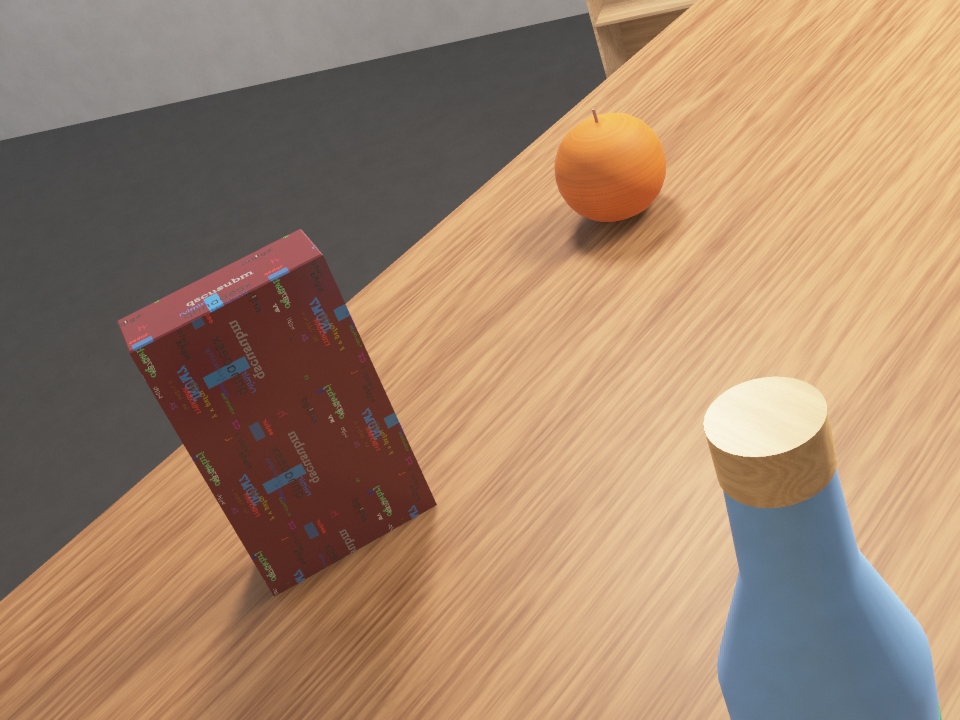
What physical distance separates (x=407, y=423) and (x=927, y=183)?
1.219 ft

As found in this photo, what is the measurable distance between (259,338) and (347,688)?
0.578 ft

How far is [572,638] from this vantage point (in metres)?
0.563

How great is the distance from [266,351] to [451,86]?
2.912 meters

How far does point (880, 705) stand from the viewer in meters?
0.317

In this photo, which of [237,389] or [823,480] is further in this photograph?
[237,389]

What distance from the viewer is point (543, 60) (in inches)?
131.23

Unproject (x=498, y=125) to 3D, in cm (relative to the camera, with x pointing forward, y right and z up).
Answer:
(307.3, 4.8, 60.4)

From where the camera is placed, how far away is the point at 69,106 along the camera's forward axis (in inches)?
165.28

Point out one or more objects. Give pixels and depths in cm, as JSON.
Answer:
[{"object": "box", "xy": [280, 409], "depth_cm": 60.4}]

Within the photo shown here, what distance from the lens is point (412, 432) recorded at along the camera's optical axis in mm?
734

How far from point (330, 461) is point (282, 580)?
0.246 ft

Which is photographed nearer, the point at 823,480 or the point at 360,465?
the point at 823,480

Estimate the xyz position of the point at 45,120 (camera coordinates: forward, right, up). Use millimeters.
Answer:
(4262, -1553, 856)

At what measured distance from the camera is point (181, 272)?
296.2cm

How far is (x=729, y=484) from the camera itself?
295mm

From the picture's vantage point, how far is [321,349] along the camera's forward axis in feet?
1.967

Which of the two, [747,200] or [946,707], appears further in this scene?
[747,200]
